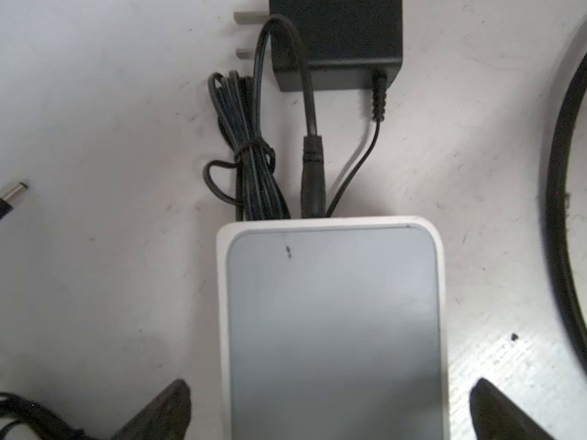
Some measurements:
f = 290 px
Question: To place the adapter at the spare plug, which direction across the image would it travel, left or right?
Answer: left

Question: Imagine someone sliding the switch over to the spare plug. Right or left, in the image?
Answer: left

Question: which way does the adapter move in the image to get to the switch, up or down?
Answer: down

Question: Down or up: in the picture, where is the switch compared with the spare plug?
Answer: down

